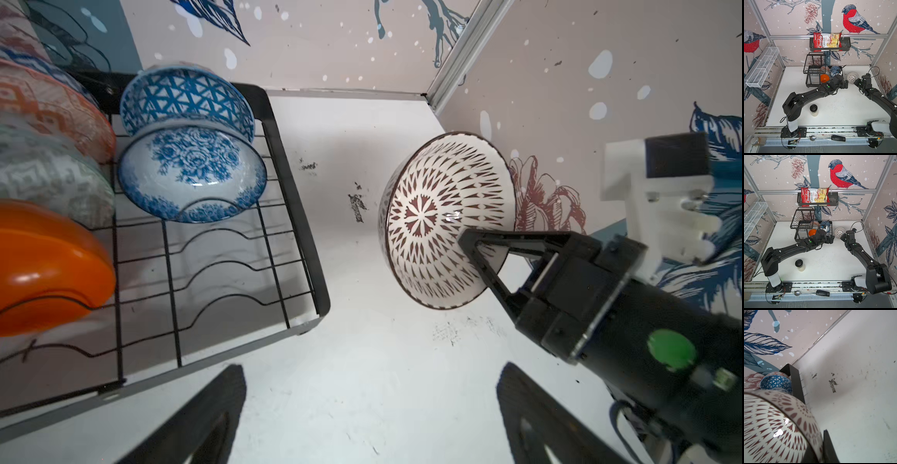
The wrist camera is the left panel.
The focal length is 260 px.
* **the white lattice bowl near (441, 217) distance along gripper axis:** 144 millimeters.
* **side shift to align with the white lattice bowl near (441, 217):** 65 millimeters right.
